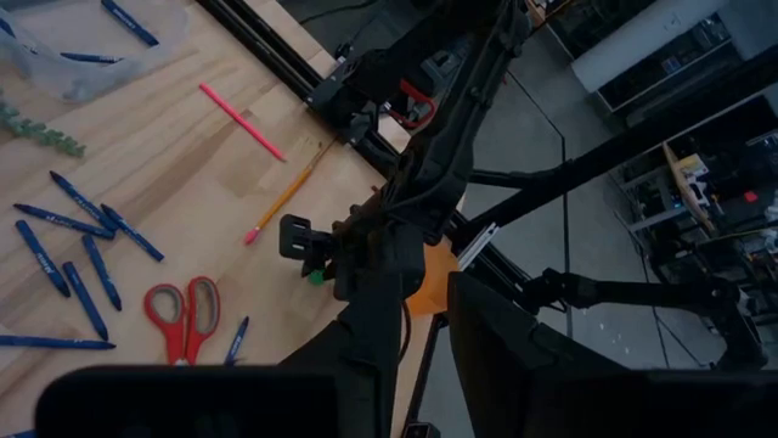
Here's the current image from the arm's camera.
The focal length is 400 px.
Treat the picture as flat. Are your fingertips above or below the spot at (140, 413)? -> Above.
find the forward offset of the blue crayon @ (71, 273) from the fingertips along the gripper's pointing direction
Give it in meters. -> 0.251 meters.
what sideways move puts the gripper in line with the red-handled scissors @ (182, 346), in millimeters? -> Left 240 millimeters.
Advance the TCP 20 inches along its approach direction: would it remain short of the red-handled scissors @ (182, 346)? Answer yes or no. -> No.
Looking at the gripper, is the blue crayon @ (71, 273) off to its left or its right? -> Left.
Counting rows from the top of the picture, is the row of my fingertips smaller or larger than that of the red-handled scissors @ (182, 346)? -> Smaller.
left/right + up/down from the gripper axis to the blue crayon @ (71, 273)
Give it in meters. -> Left 0.332 meters, then down 0.125 meters.
